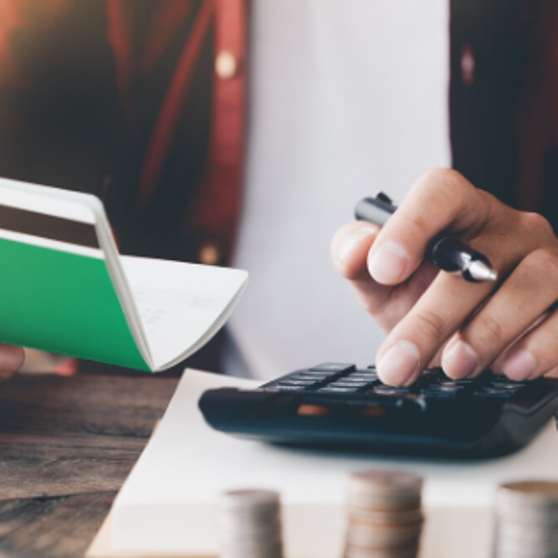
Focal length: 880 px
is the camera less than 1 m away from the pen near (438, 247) Yep.
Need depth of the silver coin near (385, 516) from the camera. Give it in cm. 25.9 cm.
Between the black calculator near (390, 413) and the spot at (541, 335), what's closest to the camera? The black calculator near (390, 413).
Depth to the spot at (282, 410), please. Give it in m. 0.343 m.
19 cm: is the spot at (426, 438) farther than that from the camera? Yep.
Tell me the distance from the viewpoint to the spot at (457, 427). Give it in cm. 32.1 cm.
